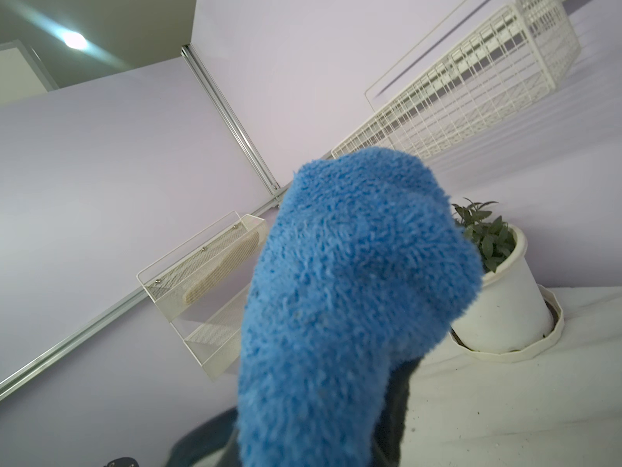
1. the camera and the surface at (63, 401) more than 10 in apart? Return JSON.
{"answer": true}
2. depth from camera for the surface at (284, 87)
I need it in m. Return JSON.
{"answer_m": 0.656}
